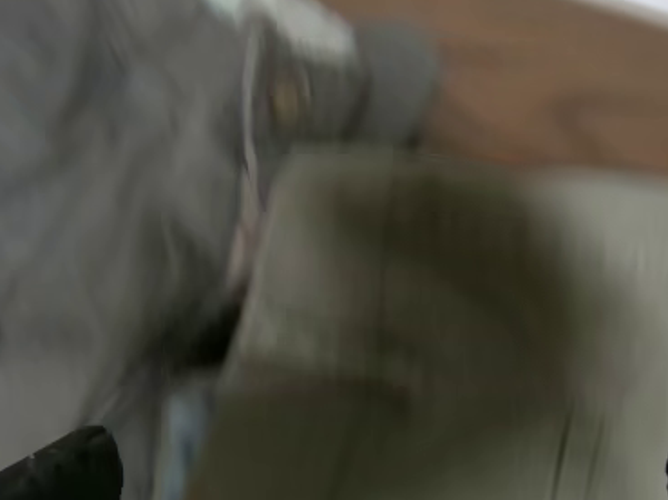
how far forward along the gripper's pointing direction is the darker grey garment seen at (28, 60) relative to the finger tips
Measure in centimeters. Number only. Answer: 15.8
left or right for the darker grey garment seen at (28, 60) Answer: left
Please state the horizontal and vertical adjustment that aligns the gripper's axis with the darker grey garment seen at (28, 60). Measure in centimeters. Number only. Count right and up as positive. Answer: -13.9, 3.9
